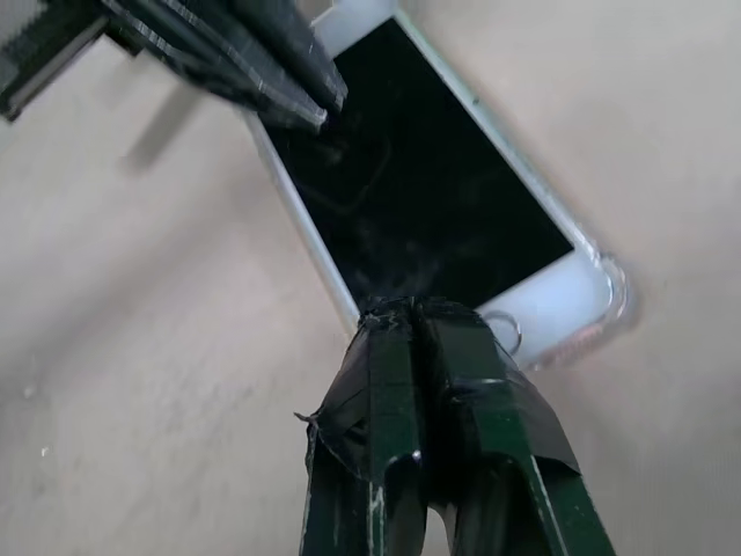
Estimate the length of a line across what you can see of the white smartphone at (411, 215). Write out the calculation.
True size: about 5.6 cm
Edge pixels: (328, 285), (506, 137)
Apparent size = sqrt((506 - 328)^2 + (285 - 137)^2) = 231 px
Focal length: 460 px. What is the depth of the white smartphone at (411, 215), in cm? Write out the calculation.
Depth = focal length * true size / apparent size = 460 * 5.6 / 231 = 11.2 cm
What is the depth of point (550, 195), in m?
0.101
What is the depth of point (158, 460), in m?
0.119
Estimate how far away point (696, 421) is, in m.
0.080
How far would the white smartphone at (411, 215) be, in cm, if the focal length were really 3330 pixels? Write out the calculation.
Depth = focal length * true size / apparent size = 3330 * 5.6 / 231 = 80.7 cm
